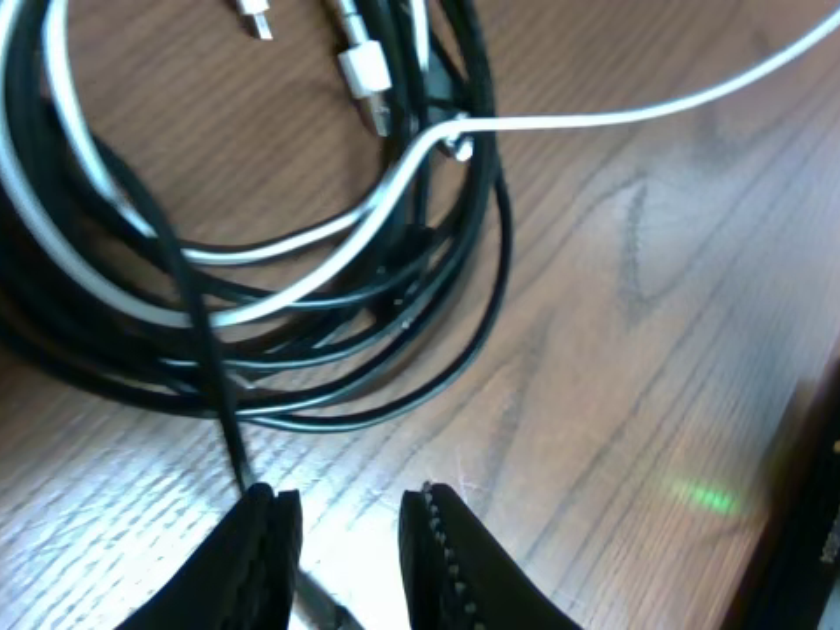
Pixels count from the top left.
**Question:** Distance between end-effector fingertips and the small plug at x=361, y=60?
**Answer:** 12.6cm

